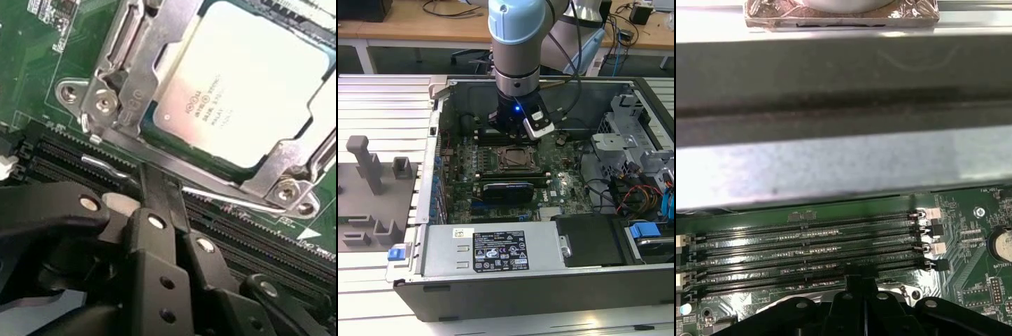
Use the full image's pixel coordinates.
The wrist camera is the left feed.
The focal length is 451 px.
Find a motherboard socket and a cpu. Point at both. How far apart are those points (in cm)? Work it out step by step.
Motherboard socket: pixel (112, 51), depth ≈ 13.8 cm
Cpu: pixel (258, 82), depth ≈ 13.4 cm
Offset in the image plane ≈ 4.5 cm
Depth offset = 13.8 − 13.4 = 0.4 cm
Straight-line distance = √(offset in the image plane² + depth offset²) = √(4.5² + 0.4²) = 4.5 cm
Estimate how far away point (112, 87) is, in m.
0.147
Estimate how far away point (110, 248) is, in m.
0.113
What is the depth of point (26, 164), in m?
0.163
